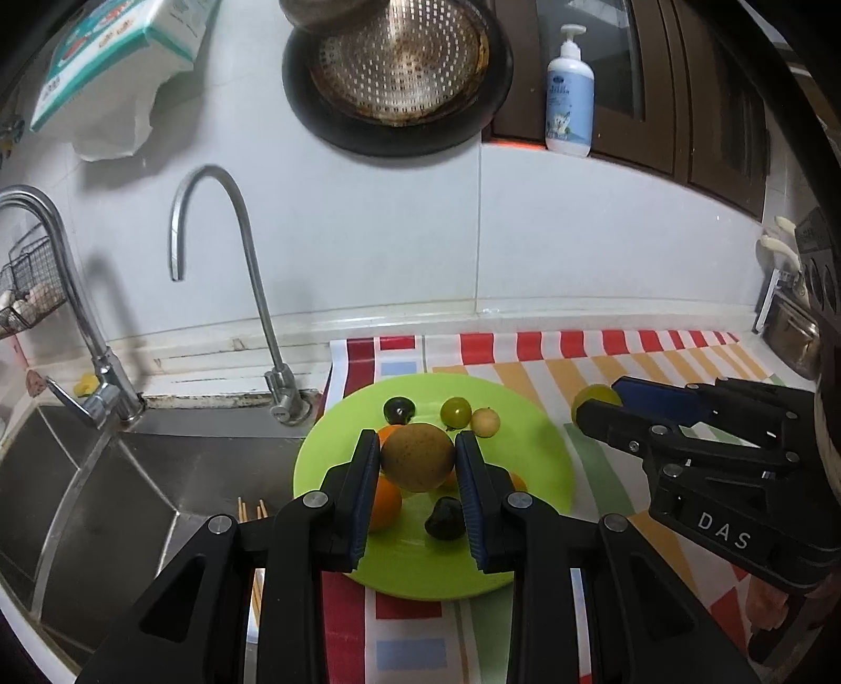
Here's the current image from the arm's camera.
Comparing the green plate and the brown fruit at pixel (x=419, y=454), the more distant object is the green plate.
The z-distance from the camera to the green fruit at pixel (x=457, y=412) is 27 cm.
